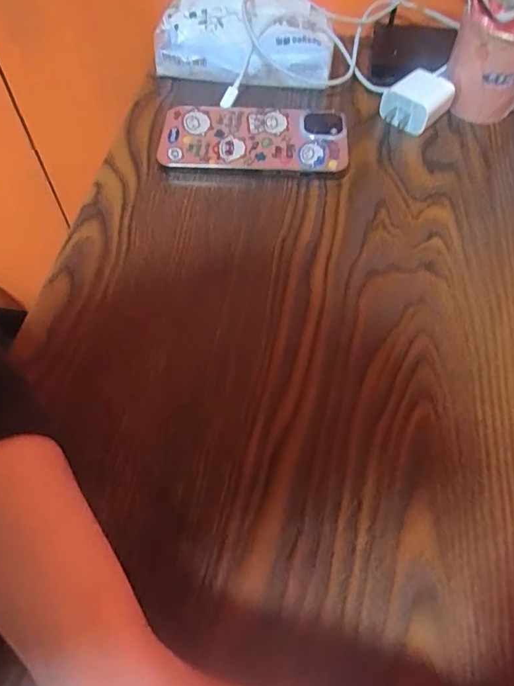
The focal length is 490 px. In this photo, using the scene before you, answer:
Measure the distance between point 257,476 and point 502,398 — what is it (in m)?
0.14

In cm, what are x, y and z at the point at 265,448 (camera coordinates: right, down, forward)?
(0.5, 5.7, 27.4)

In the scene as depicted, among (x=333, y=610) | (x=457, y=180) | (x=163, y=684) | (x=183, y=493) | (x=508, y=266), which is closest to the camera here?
(x=163, y=684)

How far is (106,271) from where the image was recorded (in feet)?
1.04

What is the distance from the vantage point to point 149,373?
0.946ft

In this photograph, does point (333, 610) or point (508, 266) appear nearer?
point (333, 610)

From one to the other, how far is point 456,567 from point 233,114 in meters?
0.33

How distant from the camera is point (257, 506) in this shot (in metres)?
0.26

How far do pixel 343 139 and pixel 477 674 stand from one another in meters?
0.33

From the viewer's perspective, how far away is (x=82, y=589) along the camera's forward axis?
18.1 centimetres

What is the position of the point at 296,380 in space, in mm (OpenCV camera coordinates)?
(23, 21, 290)

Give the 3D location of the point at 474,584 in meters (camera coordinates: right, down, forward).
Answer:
(0.100, 0.111, 0.237)

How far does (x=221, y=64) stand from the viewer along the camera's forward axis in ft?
1.28

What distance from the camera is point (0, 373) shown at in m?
0.26

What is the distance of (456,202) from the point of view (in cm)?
34.9

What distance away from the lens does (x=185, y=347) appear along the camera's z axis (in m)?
0.29

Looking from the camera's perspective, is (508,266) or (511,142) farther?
(511,142)

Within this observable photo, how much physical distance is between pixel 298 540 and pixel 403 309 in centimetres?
14.9

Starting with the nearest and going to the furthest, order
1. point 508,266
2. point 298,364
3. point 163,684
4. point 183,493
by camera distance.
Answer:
point 163,684
point 183,493
point 298,364
point 508,266

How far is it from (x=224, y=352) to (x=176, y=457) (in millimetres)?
66

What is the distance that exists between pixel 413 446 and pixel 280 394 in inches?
3.01

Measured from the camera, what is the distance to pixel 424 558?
24.2 centimetres

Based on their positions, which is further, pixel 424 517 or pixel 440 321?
pixel 440 321
